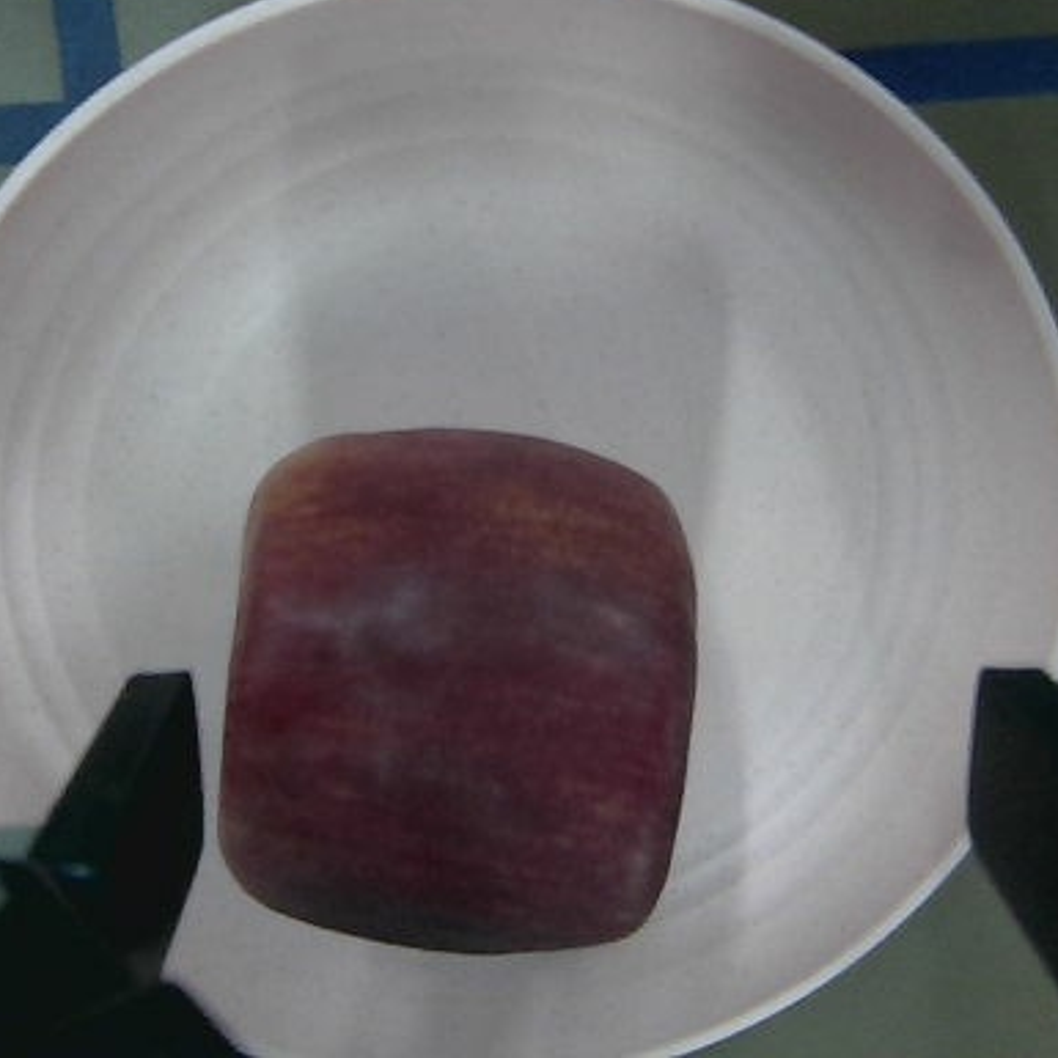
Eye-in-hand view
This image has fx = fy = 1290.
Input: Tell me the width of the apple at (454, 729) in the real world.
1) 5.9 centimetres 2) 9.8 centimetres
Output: 1
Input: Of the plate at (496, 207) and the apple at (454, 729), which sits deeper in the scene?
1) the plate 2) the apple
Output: 1
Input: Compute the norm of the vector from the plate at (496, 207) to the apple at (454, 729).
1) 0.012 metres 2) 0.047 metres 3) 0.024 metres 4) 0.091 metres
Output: 4
